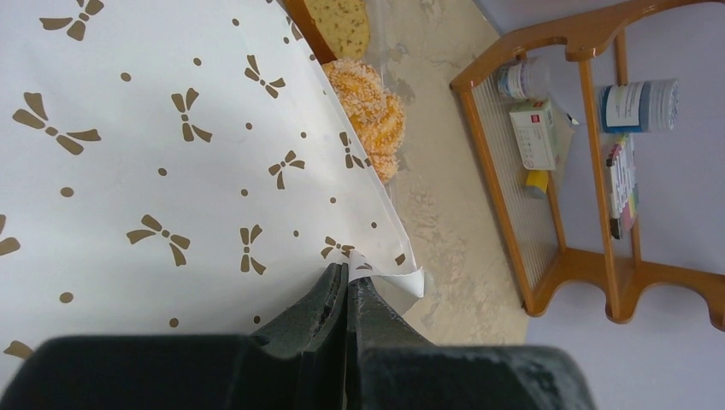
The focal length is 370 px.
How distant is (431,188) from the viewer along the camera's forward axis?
0.505m

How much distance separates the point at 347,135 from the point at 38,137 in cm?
9.7

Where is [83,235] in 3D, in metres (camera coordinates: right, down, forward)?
(-0.084, 0.008, 0.108)

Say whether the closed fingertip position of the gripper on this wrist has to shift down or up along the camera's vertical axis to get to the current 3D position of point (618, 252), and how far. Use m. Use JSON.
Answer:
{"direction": "down", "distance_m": 0.051}

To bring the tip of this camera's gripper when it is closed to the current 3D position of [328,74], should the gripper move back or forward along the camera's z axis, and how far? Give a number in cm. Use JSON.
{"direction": "forward", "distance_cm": 13.7}

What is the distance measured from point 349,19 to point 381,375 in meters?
0.377

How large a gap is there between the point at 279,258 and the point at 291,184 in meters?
0.028

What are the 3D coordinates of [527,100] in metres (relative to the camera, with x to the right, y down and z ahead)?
(0.252, -0.171, 0.575)

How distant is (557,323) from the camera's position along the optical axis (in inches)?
29.66

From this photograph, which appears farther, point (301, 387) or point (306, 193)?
point (306, 193)

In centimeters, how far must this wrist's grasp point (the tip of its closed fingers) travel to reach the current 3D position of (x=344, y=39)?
27.6

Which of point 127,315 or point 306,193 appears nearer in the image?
point 127,315

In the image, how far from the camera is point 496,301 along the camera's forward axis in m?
0.664

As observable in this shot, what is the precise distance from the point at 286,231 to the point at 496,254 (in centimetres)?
57.1

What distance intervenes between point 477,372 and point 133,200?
120 mm

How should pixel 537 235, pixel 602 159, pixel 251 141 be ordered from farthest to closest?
pixel 537 235 > pixel 602 159 > pixel 251 141

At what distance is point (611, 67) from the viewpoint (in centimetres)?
50.0

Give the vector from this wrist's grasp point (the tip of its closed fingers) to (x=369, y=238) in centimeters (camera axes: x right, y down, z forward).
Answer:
(0.8, -1.1, 0.5)

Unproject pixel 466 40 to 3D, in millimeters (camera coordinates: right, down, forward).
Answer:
(141, -240, 522)

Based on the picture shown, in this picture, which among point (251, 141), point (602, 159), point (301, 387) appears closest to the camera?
point (301, 387)

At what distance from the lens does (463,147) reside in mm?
544

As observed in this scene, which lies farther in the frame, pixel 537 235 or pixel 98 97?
pixel 537 235

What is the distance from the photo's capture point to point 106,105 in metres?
0.115

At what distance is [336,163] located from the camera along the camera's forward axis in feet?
0.483

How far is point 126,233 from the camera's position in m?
0.114

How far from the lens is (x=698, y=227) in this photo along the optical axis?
64.0 centimetres

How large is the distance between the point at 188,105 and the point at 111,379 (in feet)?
0.380
